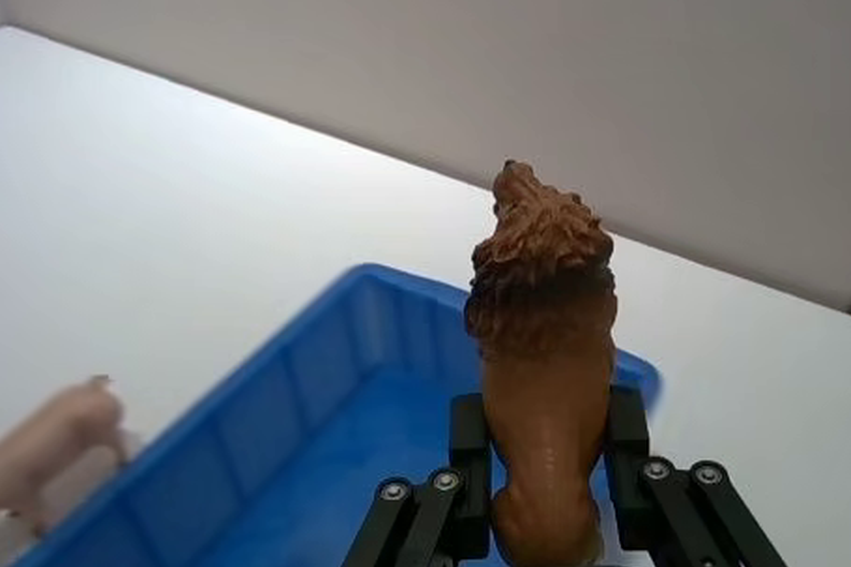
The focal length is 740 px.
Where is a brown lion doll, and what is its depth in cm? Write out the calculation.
Location: (541, 305)
Opposite edges: (483, 364), (612, 364)
Size in the image = 612 - 483 = 129 px
Real size ≈ 2.8 cm
Distance = focal length × real size / size in the image = 740 × 2.8 / 129 = 16.1 cm
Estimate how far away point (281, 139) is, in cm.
64.1
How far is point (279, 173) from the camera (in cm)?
60.0
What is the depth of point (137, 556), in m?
0.300
